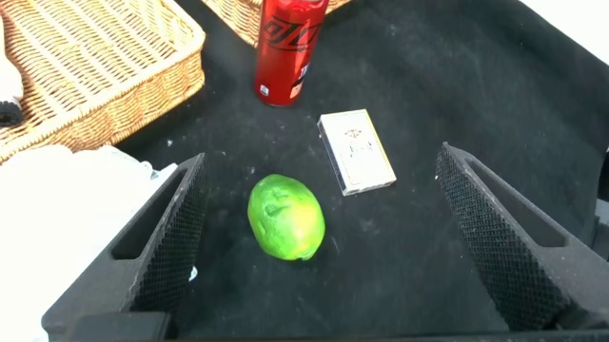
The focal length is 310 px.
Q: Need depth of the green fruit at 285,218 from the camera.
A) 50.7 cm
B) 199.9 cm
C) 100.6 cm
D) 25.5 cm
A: D
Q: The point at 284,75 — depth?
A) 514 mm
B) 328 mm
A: B
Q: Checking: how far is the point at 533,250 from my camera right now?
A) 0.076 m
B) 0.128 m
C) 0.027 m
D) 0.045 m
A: A
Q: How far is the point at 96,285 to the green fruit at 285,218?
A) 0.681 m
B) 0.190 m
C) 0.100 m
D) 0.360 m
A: B
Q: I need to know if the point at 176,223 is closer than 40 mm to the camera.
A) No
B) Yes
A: A
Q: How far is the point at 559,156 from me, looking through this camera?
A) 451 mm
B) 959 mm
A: A
